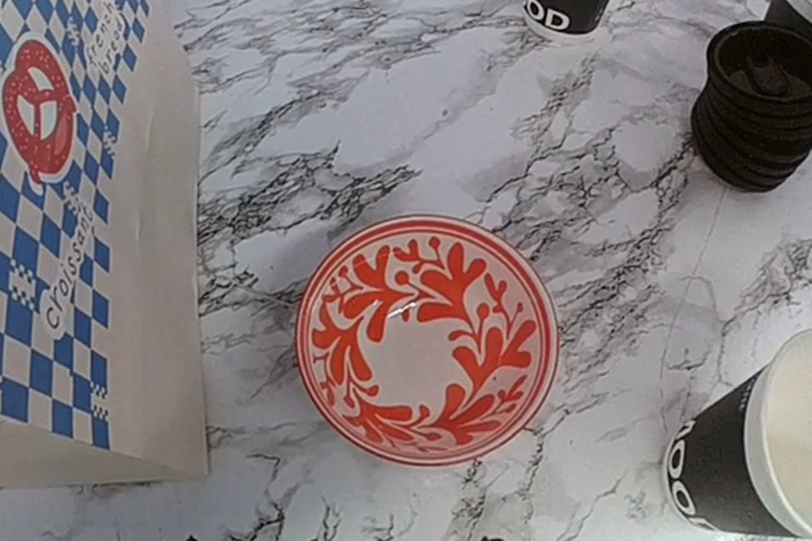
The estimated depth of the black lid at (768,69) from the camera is twenty-six centimetres.
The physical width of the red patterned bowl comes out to eleven centimetres.
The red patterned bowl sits twenty-seven centimetres from the camera.
